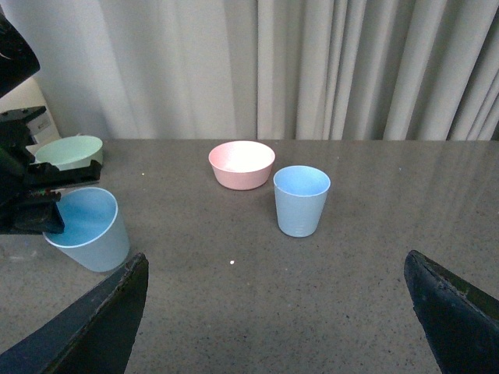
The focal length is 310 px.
end effector to the cup at (302, 186) axial = 12.9 inches
the cup at (302, 186) lateral position vs fingertips = 2.7 inches to the right
